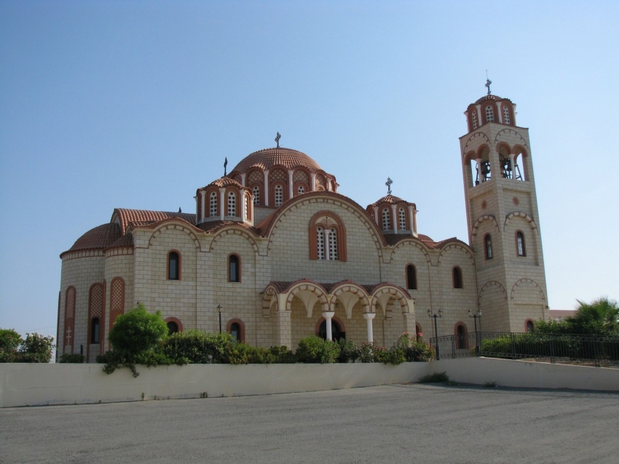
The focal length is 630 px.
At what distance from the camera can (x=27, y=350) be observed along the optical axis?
20266 millimetres

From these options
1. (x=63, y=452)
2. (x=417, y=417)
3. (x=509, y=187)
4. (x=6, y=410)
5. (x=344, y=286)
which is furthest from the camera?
(x=509, y=187)

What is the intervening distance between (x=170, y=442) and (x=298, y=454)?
257cm

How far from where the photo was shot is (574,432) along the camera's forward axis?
1137cm

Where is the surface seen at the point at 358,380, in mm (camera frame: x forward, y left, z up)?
(22891, -1794, -5409)

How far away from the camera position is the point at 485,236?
30.9 m

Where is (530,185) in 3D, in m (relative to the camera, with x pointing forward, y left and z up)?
(31.28, -11.02, 2.34)

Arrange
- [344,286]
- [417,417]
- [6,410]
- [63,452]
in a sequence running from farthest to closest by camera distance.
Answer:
[344,286], [6,410], [417,417], [63,452]

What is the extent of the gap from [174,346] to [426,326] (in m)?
13.2

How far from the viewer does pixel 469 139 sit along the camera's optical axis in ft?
107

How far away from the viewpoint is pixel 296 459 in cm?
948

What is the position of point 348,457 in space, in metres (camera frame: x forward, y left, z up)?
(9.56, -0.59, -3.44)

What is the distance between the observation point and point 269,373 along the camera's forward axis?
2116 centimetres

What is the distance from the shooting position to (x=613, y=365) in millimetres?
19438

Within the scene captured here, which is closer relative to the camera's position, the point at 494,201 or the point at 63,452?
the point at 63,452

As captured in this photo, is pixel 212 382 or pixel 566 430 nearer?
pixel 566 430

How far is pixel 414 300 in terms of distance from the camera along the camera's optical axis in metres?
29.2

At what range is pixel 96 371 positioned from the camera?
741 inches

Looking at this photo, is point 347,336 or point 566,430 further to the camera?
point 347,336

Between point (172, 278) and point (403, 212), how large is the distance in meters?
12.8

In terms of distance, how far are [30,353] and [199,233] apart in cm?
812

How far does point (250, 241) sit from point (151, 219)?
5136 mm

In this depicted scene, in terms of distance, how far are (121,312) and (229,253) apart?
16.2ft
